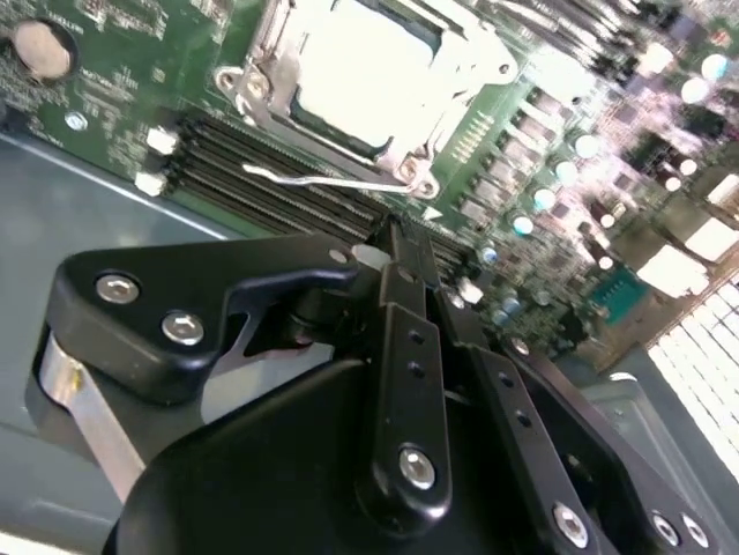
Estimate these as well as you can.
- Which one is closer up, the surface at (471,185) or the surface at (270,60)? Format: JSON
- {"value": "surface at (270,60)"}
- Answer this for the image: the surface at (434,384) closer to the camera than the pale shiny square at (364,64)? Format: JSON
- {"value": true}
- In this picture, how far from the camera is the surface at (491,39)? I need it in millimetres. Format: JSON
- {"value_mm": 171}
- How far away does the surface at (499,115) sit from the point where this was shot? I need it in millimetres. Format: JSON
- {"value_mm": 188}
- depth from camera for the surface at (529,443)
I need it in millimetres. Format: JSON
- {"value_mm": 80}
- how far away is the surface at (677,197) from the camera in this shot
I need it in millimetres. Format: JSON
- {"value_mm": 200}
